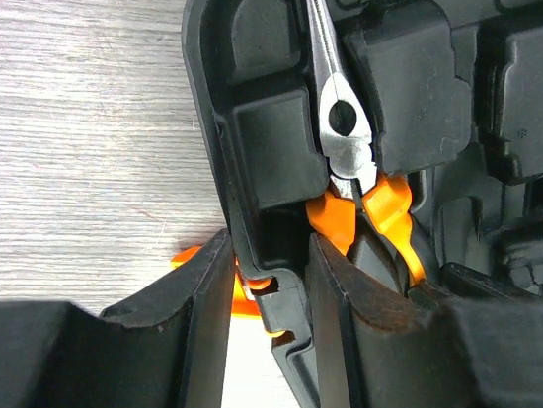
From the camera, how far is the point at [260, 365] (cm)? 22.4
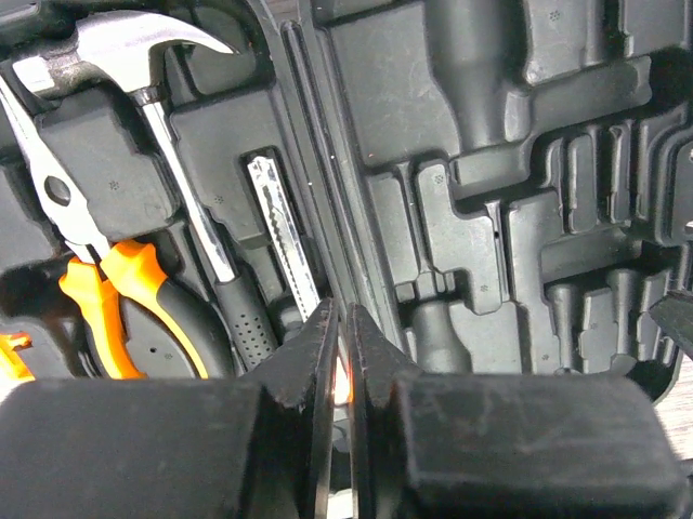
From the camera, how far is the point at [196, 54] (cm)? 16.2
